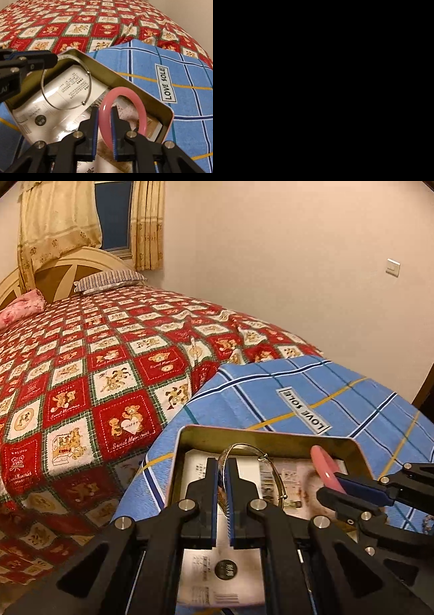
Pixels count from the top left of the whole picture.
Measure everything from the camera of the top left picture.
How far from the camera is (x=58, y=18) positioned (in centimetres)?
43.7

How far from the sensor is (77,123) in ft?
0.562

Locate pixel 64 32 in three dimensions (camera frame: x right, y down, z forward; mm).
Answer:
(-133, -172, 358)

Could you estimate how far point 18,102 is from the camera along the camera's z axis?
0.165 m

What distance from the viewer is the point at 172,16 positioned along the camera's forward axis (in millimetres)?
1673

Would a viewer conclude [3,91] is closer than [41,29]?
Yes

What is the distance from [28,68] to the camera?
0.095 meters

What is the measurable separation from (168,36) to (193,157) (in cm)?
39.3

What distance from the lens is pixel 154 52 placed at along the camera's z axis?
285mm

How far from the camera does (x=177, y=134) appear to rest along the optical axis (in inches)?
6.77

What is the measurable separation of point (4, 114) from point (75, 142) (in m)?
0.172

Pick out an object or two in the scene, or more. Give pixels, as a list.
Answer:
- pink bangle [139, 105]

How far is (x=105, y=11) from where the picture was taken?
0.565 m

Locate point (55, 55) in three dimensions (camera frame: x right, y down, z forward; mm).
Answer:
(-59, -35, 133)

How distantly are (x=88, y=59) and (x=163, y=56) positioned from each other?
0.192 m

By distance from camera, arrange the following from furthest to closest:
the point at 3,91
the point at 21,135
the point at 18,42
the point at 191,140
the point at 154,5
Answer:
the point at 154,5
the point at 18,42
the point at 191,140
the point at 21,135
the point at 3,91

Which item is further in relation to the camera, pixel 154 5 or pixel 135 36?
pixel 154 5

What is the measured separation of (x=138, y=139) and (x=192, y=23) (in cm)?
183.5
